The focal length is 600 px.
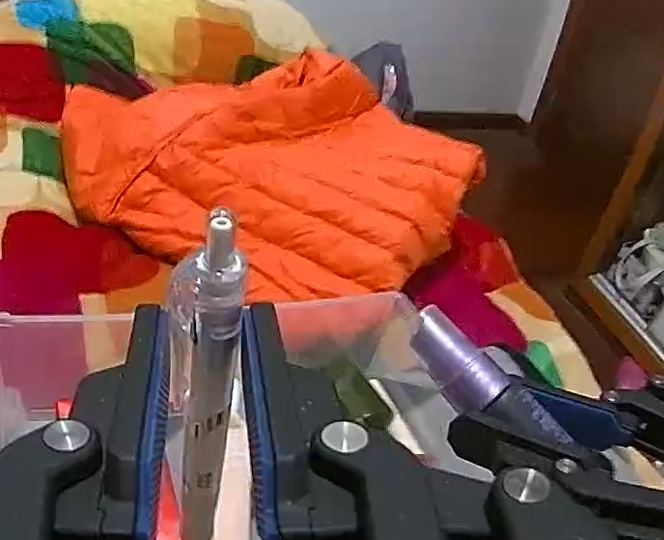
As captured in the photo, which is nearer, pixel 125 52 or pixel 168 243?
pixel 168 243

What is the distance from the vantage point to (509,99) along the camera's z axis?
255.6 centimetres

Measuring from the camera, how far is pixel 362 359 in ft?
1.355

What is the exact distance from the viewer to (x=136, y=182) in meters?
0.603

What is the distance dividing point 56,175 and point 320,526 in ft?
2.240

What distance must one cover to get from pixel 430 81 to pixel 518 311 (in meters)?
1.728

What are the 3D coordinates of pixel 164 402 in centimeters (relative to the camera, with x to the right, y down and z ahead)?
(-2.9, 2.4, 10.1)

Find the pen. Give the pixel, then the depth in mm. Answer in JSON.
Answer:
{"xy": [205, 381], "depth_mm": 122}

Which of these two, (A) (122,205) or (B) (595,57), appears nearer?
(A) (122,205)

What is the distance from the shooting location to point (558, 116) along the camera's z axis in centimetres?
239.1

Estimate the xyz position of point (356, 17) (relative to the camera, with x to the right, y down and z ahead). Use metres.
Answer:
(0.108, -0.863, 1.933)

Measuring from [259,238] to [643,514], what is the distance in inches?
19.84

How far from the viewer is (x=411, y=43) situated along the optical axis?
6.916 ft

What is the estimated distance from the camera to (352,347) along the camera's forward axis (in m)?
0.401

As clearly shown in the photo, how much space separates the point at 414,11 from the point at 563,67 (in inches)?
30.36

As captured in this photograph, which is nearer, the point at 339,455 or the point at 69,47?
the point at 339,455

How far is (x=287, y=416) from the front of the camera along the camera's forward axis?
90 millimetres

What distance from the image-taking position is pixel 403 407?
0.387 metres
